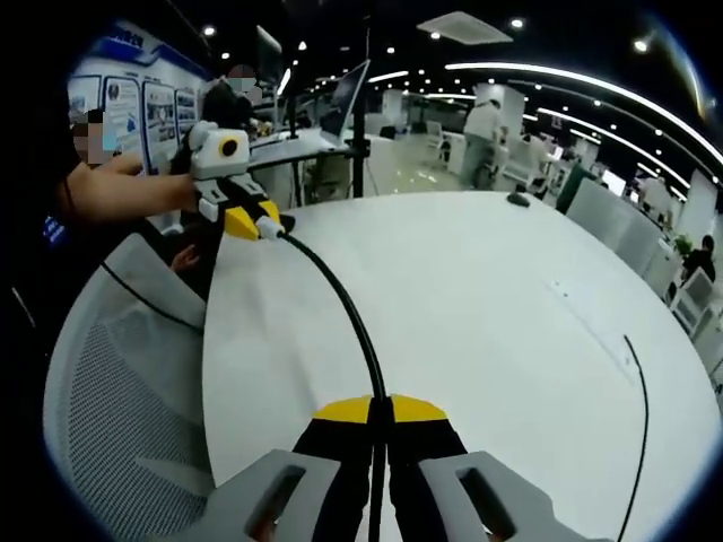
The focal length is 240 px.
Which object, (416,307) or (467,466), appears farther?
(416,307)

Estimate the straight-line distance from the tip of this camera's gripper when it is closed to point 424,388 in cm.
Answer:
12.5

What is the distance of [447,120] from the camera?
474.6 centimetres

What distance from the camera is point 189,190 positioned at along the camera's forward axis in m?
0.247

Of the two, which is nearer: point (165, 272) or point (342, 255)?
point (165, 272)

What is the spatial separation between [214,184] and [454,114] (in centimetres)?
636.8

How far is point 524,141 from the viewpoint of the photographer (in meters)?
2.185

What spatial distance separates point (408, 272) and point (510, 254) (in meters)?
0.248

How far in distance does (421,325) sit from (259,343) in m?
0.203

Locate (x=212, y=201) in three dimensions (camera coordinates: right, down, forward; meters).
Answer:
(-0.178, -0.089, 0.217)

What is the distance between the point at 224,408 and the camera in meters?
0.189

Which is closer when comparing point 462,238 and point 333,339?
point 333,339

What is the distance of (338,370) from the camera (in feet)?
0.792

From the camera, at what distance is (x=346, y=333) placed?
282 millimetres

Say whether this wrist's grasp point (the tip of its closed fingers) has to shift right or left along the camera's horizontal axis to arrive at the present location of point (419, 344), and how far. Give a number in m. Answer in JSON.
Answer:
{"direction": "right", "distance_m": 0.054}

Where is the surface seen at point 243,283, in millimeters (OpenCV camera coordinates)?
(-201, 5, 341)

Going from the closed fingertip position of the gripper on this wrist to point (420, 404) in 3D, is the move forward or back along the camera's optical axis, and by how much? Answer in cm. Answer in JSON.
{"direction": "back", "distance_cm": 3.3}

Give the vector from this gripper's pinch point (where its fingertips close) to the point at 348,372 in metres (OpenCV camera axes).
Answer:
(-0.027, 0.035, 0.116)

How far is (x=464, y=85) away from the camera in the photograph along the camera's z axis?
4143 mm

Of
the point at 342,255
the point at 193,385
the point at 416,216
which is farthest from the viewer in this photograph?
the point at 416,216

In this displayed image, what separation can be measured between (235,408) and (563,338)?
44.4 centimetres

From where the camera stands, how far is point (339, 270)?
14.81 inches

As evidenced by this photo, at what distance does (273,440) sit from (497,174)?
3.685m

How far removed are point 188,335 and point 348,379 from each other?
219 millimetres

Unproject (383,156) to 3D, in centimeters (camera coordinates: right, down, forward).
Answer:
(10.9, -105.1, 182.8)

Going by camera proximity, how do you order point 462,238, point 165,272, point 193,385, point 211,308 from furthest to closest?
point 462,238 > point 211,308 > point 165,272 > point 193,385

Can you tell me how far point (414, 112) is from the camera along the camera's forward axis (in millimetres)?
4794
